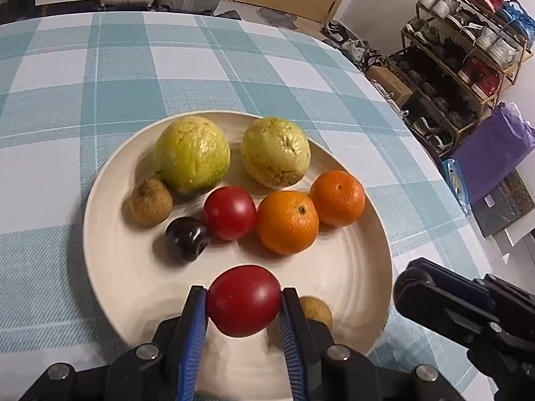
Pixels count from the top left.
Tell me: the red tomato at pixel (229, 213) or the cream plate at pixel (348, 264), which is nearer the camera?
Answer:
It's the red tomato.
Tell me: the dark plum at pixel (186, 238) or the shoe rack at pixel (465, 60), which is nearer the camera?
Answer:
It's the dark plum.
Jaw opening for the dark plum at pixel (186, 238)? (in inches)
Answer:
0.9 inches wide.
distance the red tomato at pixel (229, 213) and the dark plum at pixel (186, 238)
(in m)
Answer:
The distance is about 0.028 meters.
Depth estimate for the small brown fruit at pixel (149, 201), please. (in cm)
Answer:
15.8 centimeters, roughly.
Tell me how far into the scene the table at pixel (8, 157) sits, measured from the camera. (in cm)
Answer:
Roughly 16.6 centimeters from the viewpoint.
